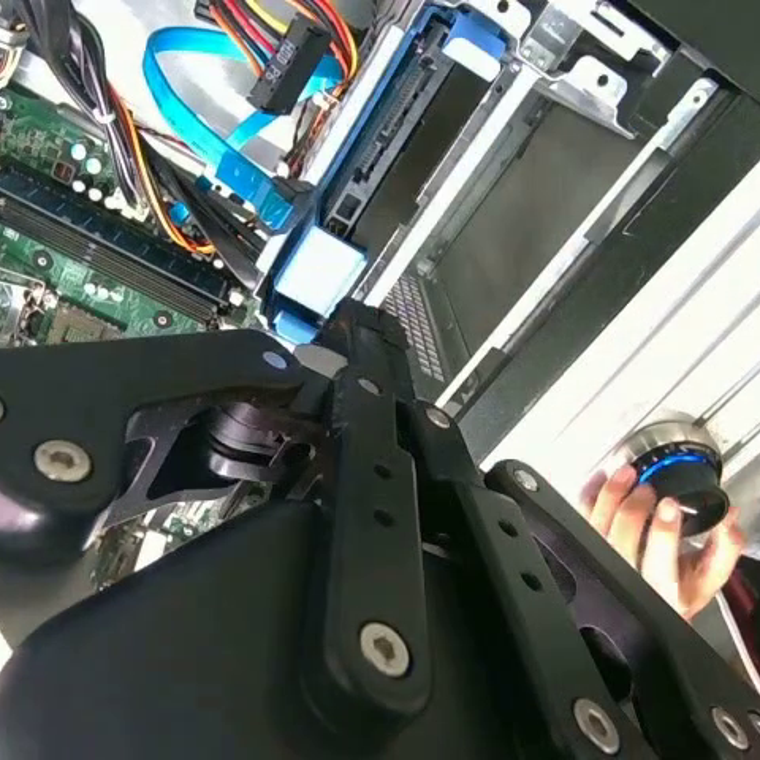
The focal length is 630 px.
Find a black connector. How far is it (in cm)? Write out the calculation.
Position in the image: (279, 87)
Edges: (272, 57), (308, 78)
Span in the image = √((308 - 272)² + (78 - 57)²) = 42 px
True span ≈ 1.0 cm
Depth = focal length · true span / span in the image = 630 · 1.0 / 42 = 15.0 cm
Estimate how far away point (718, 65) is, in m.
0.16
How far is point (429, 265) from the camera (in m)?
0.37
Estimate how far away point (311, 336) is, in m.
0.22
